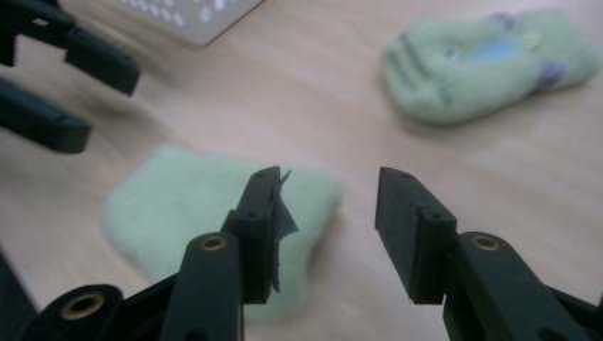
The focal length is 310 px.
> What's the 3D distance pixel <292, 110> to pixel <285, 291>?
109 millimetres
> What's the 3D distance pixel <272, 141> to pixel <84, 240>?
117 millimetres
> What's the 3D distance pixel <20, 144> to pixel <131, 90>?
94 millimetres
